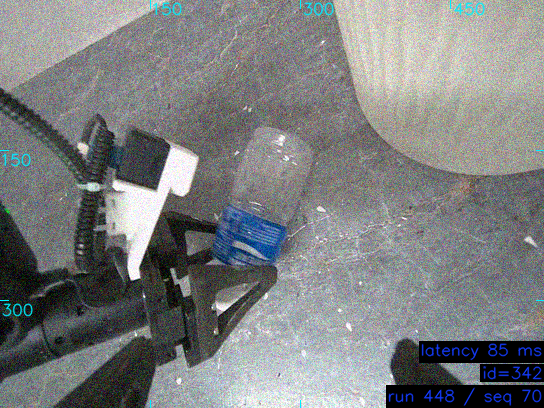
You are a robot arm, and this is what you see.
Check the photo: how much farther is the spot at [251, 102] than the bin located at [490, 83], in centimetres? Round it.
21
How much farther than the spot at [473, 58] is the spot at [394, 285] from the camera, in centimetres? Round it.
12
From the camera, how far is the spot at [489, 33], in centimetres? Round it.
8
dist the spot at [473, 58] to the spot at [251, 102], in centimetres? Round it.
24
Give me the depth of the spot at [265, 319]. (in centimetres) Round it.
26
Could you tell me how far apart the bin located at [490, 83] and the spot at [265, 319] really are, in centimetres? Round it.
24
